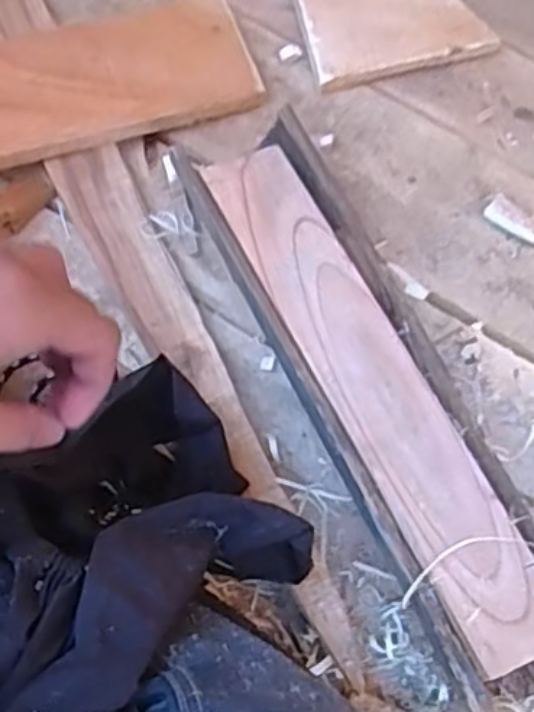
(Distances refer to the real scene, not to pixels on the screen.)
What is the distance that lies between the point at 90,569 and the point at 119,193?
13.48 inches

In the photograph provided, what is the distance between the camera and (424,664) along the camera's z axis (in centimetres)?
51.7

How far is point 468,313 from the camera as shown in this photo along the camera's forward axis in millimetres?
636

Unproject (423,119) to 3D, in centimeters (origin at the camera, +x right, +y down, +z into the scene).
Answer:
(11.4, -16.8, 70.0)

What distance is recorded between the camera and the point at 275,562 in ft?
1.555

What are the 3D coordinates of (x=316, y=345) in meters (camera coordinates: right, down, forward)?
(0.030, -0.002, 0.550)

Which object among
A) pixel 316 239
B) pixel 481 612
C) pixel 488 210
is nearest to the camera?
pixel 481 612

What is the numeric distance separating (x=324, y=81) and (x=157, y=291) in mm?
220

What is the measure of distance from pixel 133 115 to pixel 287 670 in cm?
43.6

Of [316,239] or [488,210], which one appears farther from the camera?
[488,210]

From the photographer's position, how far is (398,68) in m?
0.708

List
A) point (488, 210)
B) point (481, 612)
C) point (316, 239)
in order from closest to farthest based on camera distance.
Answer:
point (481, 612), point (316, 239), point (488, 210)

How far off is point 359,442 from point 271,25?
0.373m

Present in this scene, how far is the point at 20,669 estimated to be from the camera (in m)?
0.329

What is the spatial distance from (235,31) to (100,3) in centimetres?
11.1

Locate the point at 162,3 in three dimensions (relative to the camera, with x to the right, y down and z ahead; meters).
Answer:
(-0.085, -0.256, 0.694)

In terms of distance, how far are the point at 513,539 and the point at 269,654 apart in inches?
7.31

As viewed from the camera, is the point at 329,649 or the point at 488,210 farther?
the point at 488,210

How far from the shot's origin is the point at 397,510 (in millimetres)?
503

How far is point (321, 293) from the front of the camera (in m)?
0.565

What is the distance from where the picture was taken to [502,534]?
1.616 feet

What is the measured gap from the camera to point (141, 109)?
65.2cm

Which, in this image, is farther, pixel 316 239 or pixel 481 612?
pixel 316 239
